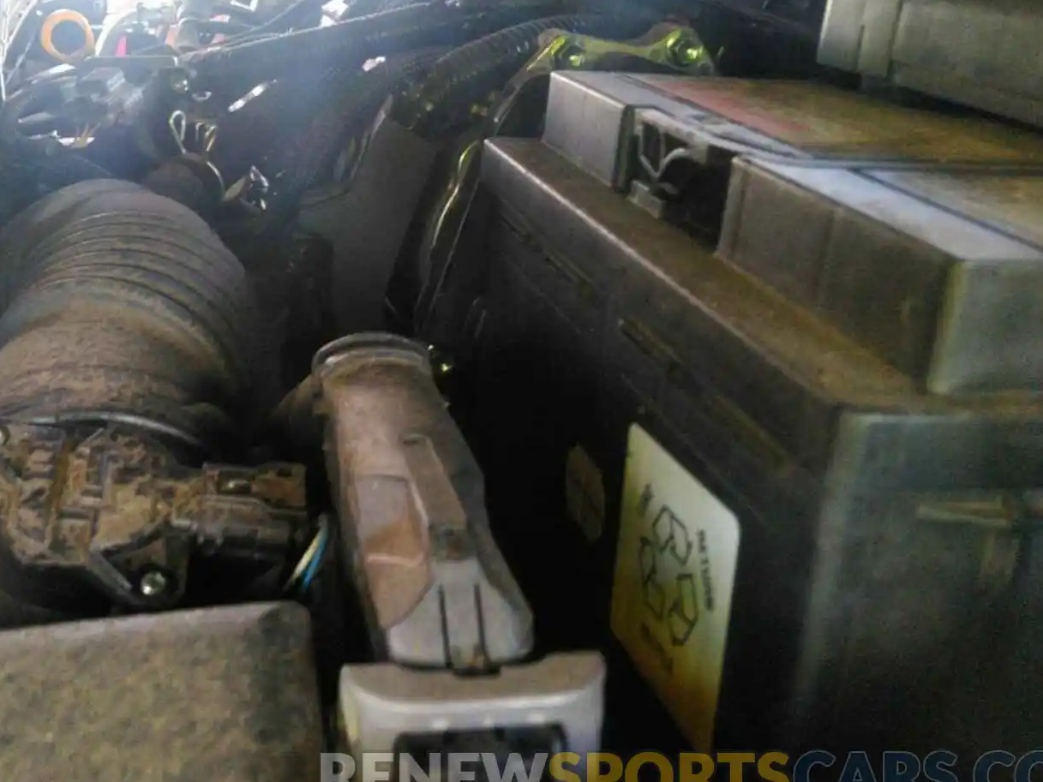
How far away does the intake hose at (84,370) sit from the point where this was shot in centimeters? No need to be exact. Write numbers in words.
thirty-six centimetres

How far away does the white label at (673,585) sit from the point where this was shot in centimeters? No need to be exact. Write numbers in words.
twenty-nine centimetres

How far away does the spot at (873,539) sit from the point where this was shot in centimeters? No need to be exact. Write numbers in words.
twenty-four centimetres

How far away does the spot at (130,523) sit from the point where this was shot in centimeters? No need to be exact. Write numbers in words.
twenty-nine centimetres

How far away does the spot at (419,632) sit from the point where this was shot in centimeters? No need to be exact. Write numbers in words.
twenty-four centimetres

How far away does the spot at (896,337) sit from the point where this was shot in centimeters? No need to be exact. Write numbers in words.
twenty-five centimetres

Between the intake hose at (84,370) and the white label at (673,585), what's the distance in centimeters? No need to be exact. Write numbers in words.
seventeen centimetres

